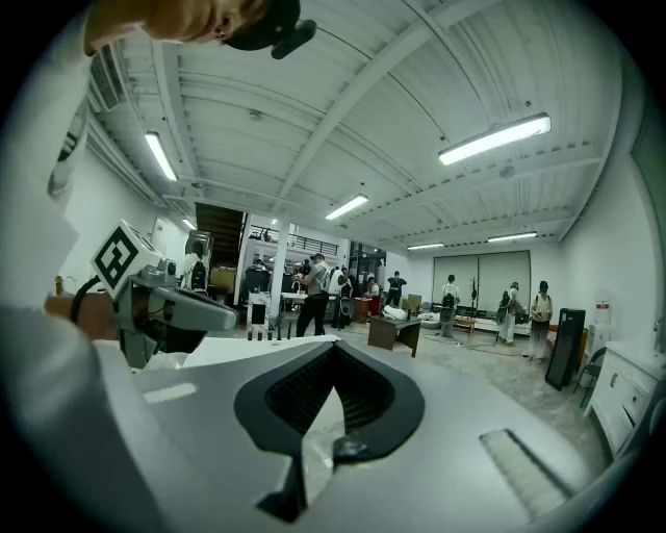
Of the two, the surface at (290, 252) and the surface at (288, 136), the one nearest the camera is the surface at (288, 136).
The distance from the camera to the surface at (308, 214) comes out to 3.95 meters.
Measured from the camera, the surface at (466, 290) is 4.30 meters away.
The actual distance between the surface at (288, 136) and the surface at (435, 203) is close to 2.72 meters.
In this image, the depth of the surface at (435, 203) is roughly 2.60 meters.
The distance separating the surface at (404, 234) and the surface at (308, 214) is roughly 2.96 meters.
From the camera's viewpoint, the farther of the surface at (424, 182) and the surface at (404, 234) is the surface at (404, 234).
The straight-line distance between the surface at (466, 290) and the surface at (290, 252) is 6.05 meters.
